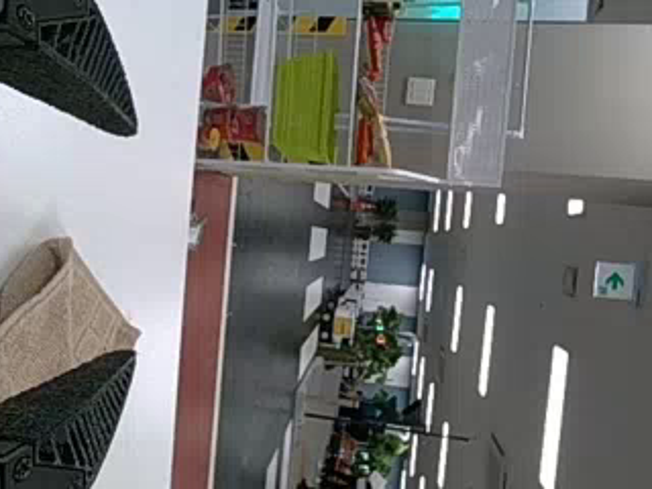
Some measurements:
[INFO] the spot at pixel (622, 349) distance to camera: 301 cm
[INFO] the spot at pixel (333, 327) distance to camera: 919 cm
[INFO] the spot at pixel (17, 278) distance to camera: 28 cm
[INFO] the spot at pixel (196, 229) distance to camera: 214 cm
